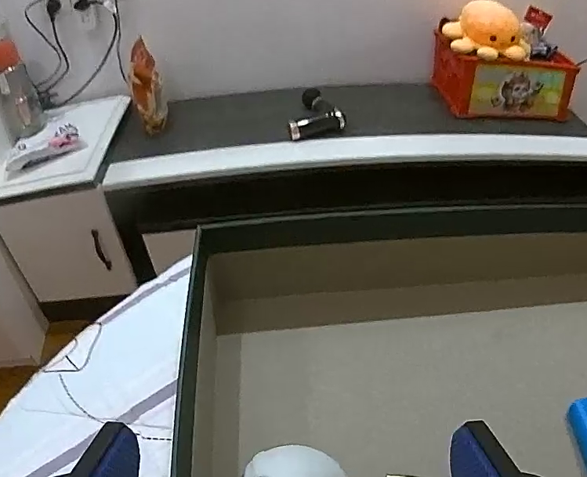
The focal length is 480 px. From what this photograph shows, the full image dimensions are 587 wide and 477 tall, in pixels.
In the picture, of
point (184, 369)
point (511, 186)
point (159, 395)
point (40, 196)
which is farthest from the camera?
point (511, 186)

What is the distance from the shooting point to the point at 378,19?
44.56 inches

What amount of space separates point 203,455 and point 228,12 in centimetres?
112.5

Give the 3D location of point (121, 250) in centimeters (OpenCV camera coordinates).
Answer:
(-39.4, 2.1, 105.9)

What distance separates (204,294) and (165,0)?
106.3 cm

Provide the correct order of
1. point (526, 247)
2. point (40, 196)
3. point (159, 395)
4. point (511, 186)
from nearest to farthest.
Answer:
point (159, 395)
point (526, 247)
point (40, 196)
point (511, 186)

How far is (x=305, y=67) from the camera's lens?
1.210 meters

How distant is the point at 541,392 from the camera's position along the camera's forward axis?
0.219 m

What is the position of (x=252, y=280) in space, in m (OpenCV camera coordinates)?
(-0.022, 0.023, 0.261)

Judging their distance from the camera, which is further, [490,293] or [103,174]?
[103,174]

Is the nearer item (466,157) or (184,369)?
(184,369)

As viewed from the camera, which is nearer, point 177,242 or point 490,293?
point 490,293

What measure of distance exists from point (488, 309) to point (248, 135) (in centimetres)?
85.7

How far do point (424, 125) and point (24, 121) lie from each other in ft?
3.185

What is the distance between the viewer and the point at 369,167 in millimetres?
968

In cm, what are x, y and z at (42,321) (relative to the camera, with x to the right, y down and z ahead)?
(-67.8, 20.8, 116.8)

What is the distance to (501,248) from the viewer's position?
0.260 metres

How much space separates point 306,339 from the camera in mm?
255

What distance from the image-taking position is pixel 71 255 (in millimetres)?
1055

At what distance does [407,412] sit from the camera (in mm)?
218

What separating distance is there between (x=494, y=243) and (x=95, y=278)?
1045mm

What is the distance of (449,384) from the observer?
0.228 metres

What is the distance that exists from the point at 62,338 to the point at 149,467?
111.8cm
